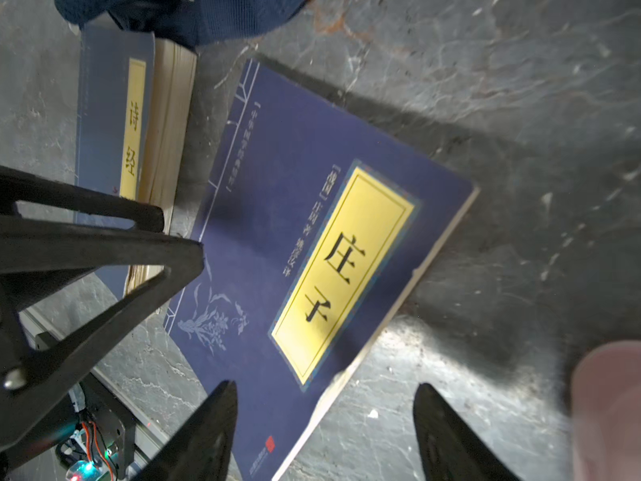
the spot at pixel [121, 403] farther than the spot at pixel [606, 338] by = 179 mm
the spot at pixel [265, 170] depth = 142 mm
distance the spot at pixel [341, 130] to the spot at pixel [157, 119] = 130 mm
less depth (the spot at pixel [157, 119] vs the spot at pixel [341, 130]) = the spot at pixel [341, 130]
